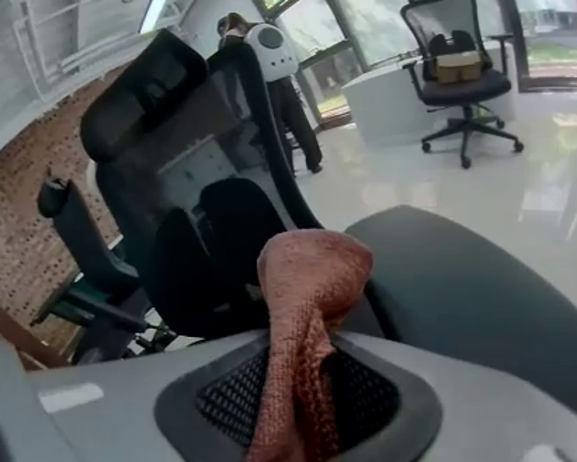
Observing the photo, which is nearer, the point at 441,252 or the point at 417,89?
the point at 441,252

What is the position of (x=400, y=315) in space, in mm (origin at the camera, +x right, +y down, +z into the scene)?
(57, 44, 97)

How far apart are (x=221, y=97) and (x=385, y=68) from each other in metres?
2.219

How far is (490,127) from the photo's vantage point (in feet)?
2.955

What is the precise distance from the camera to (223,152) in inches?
15.56

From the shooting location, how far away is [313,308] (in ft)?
0.311

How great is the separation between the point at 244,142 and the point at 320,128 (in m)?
3.027

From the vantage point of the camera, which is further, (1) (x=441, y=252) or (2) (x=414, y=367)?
(1) (x=441, y=252)

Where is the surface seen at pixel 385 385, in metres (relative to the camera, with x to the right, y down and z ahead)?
(0.032, 0.053, 0.059)

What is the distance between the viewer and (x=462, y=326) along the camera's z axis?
0.073 meters

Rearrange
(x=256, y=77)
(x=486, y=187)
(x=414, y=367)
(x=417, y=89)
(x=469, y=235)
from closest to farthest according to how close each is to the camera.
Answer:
(x=414, y=367)
(x=469, y=235)
(x=256, y=77)
(x=486, y=187)
(x=417, y=89)

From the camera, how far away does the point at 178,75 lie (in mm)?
342

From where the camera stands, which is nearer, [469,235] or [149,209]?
[469,235]

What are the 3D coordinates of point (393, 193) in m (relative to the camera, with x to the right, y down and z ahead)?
(0.625, -0.225, 1.161)

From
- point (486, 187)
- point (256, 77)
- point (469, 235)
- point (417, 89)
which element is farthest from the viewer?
point (417, 89)

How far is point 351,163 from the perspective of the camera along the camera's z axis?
67.61 inches

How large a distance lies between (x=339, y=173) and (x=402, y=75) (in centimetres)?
97.4

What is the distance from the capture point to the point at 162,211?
431 mm

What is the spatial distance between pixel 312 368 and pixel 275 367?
1.6 centimetres

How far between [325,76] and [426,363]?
3.253 m

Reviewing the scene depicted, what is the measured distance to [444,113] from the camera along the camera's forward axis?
1295 mm

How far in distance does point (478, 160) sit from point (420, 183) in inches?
15.64

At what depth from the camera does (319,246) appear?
113mm
